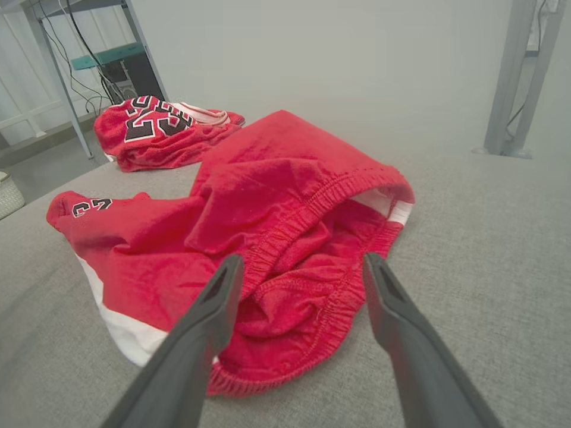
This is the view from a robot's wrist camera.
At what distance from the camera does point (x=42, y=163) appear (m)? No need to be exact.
1.53
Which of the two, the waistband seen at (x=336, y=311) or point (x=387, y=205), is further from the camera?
point (x=387, y=205)
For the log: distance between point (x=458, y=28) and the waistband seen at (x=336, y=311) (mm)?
564
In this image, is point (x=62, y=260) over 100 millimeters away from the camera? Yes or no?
yes
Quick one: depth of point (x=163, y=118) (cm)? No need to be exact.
41
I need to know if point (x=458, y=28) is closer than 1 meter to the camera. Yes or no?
yes
